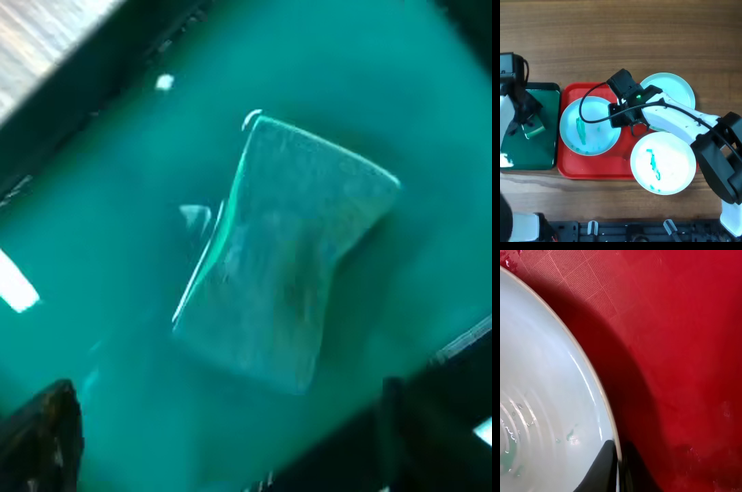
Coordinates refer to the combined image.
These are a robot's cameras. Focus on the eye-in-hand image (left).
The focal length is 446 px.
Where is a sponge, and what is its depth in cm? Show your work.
Pixel: (285, 260)
Endpoints: (228, 369), (331, 143)
Span in the image = sqrt((331 - 228)**2 + (369 - 143)**2) = 248 px
Actual span ~ 9.1 cm
Distance from the camera = focal length * actual span / span in the image = 446 * 9.1 / 248 = 16.4 cm
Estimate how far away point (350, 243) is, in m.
0.160
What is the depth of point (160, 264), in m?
0.188
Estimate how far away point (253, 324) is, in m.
0.165
